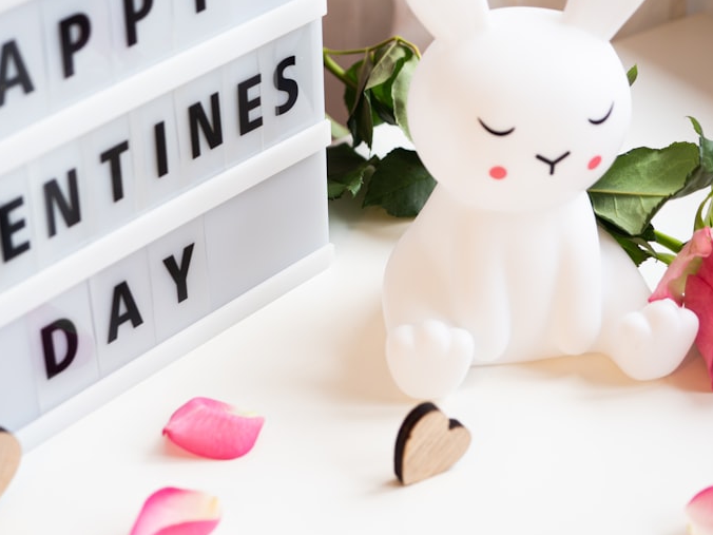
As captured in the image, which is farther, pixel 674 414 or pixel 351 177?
pixel 351 177

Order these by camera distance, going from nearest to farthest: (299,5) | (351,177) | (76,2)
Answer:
(76,2) < (299,5) < (351,177)

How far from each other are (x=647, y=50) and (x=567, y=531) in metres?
0.54

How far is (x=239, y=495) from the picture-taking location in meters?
0.66

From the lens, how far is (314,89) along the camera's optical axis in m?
0.75

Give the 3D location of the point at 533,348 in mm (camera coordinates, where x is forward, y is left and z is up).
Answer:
(729, -101, -46)

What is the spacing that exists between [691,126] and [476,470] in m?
0.40

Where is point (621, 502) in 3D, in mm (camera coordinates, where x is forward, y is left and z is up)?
(654, -135, -120)

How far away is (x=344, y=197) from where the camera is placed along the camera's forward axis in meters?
0.88

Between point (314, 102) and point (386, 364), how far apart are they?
0.16m

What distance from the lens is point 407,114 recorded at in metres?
0.69

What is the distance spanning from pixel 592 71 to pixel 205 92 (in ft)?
0.68

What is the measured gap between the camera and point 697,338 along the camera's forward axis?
0.72 meters

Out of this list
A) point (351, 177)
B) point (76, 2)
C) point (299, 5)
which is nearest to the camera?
point (76, 2)

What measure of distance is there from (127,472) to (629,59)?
0.58 m

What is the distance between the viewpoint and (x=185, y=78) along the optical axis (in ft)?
2.18

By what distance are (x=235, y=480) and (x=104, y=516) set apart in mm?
70

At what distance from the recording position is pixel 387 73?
82cm

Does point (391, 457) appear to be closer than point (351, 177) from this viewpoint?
Yes

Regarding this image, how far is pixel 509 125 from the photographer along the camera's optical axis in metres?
0.63

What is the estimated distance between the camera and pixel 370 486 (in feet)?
2.17

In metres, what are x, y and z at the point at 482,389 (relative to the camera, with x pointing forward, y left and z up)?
(0.72, -0.07, -0.07)

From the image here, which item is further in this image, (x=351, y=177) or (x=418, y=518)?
(x=351, y=177)
